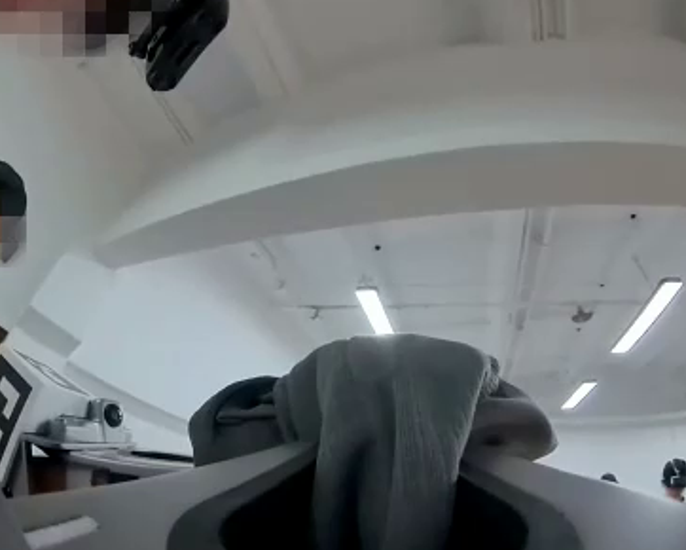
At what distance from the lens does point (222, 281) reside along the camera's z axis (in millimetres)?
3024

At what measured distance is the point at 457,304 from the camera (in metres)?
3.092

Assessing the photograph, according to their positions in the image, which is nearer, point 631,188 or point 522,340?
point 631,188

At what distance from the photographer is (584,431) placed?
376.9cm

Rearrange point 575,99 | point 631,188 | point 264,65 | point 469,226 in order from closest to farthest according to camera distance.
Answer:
point 631,188, point 575,99, point 264,65, point 469,226

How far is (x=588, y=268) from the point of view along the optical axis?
2474 millimetres

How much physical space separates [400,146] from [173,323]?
2541mm

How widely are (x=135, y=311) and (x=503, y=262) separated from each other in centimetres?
342.1

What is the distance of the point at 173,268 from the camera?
2510 mm

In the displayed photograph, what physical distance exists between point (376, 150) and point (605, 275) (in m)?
3.275

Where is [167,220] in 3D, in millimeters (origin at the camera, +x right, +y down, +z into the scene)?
(-814, -256, 1241)

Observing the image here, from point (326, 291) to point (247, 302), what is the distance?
0.978 m

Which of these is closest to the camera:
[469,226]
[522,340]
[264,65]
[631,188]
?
[631,188]

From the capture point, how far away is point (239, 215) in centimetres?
110.5

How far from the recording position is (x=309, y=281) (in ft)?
11.621

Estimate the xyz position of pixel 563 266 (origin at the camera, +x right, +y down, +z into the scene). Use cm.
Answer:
(235.8, -12.6, 255.7)

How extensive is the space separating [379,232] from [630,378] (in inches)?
203.55

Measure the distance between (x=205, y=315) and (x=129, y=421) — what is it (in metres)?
1.222

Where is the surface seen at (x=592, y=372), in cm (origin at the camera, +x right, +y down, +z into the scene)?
(442.7, 170.7, 382.5)

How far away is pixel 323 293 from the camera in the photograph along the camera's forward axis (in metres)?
3.654

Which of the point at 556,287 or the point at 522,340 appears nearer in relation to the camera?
the point at 556,287

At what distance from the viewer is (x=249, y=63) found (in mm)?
1565

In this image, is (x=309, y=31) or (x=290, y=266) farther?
(x=290, y=266)
